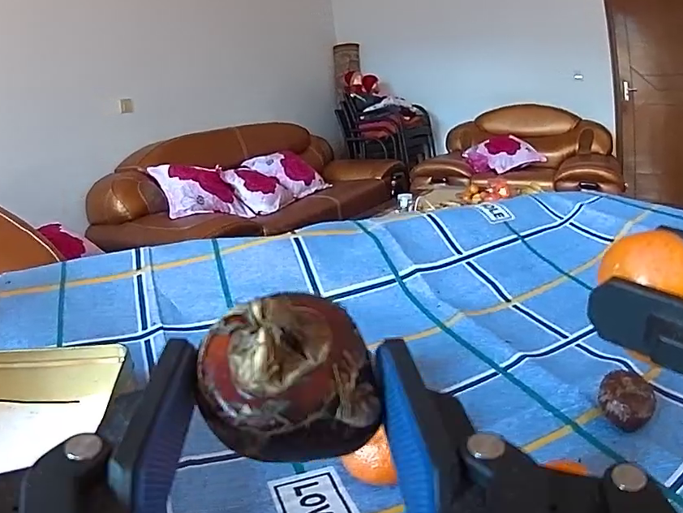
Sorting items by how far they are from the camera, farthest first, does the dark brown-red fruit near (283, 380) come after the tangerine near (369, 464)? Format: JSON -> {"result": "yes"}
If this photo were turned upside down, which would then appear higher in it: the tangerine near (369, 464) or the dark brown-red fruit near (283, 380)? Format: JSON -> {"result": "the tangerine"}
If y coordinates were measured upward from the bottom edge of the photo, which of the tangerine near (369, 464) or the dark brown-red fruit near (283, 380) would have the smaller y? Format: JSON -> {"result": "the tangerine"}
